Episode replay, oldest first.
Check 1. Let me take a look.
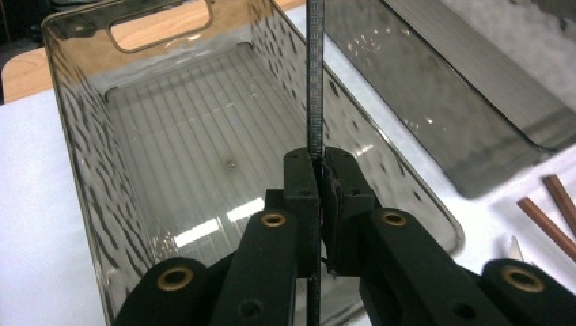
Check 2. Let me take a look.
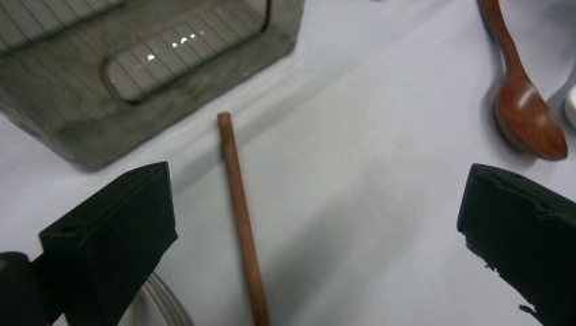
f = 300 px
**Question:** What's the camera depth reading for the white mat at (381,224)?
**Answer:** Approximately 15.8 centimeters

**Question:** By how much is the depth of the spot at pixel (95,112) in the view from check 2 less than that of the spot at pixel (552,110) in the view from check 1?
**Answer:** 14.7 centimeters

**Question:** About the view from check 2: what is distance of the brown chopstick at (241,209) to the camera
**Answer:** Approximately 14.8 centimeters

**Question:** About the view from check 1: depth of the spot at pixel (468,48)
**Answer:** Approximately 30.3 centimeters

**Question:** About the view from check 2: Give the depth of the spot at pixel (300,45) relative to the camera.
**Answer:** Approximately 20.3 centimeters

